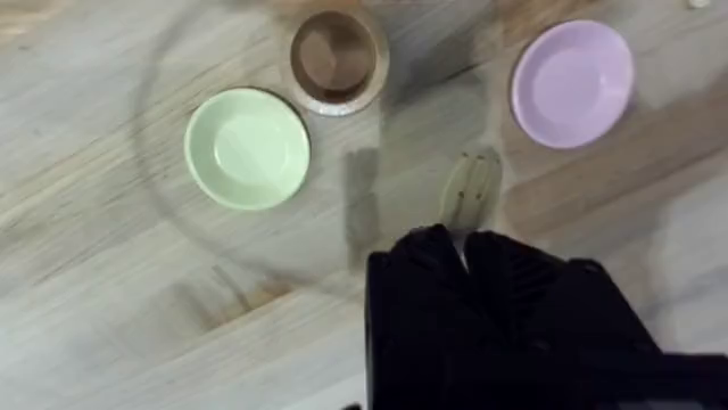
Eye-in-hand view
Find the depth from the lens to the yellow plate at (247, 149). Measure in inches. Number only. 10.8
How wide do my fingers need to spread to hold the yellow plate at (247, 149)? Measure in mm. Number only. 80
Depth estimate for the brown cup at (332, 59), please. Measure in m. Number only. 0.254
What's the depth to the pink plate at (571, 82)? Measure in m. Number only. 0.272
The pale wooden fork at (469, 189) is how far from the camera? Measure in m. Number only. 0.191
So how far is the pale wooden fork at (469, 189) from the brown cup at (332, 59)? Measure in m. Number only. 0.124
